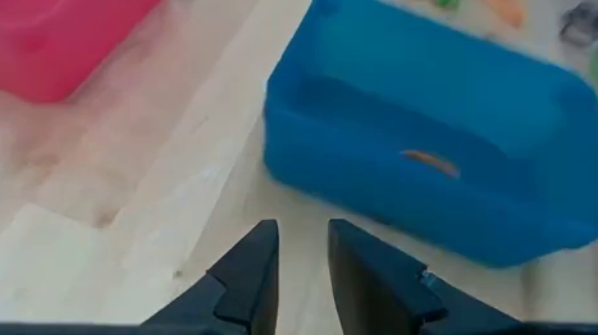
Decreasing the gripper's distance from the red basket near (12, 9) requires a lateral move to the left.
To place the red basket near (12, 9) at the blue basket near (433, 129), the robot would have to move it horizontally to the right in the image.
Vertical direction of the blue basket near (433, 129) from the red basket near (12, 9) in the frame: down
